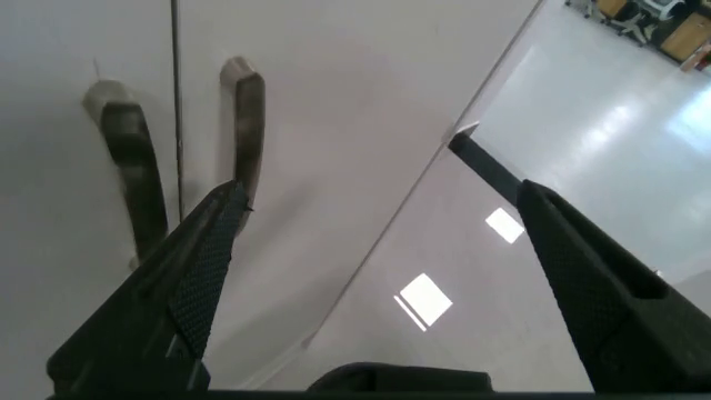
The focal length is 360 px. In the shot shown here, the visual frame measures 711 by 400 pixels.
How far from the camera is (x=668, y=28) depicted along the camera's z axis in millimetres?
3178
